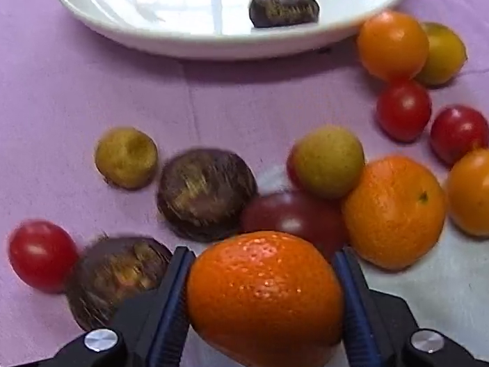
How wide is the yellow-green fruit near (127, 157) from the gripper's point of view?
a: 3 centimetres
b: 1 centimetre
a
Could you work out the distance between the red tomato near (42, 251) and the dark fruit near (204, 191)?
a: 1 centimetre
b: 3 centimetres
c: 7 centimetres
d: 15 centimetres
c
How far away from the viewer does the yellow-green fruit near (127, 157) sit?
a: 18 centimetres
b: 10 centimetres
a
